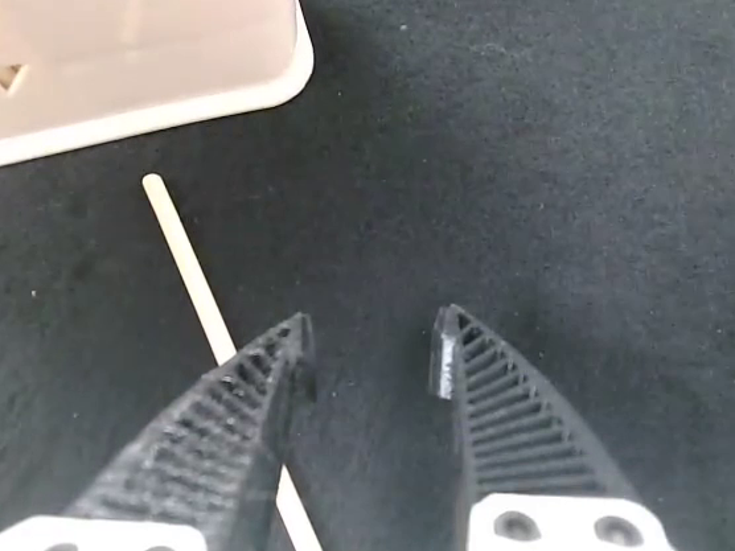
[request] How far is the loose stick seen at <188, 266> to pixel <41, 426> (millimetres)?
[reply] 57 millimetres
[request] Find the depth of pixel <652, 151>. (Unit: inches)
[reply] 7.5 inches
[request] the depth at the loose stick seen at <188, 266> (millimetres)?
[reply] 177 millimetres
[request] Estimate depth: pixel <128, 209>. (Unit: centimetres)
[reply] 18.3 centimetres
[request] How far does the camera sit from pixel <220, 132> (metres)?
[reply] 0.191 metres
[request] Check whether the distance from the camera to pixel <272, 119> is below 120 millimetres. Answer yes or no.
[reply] No
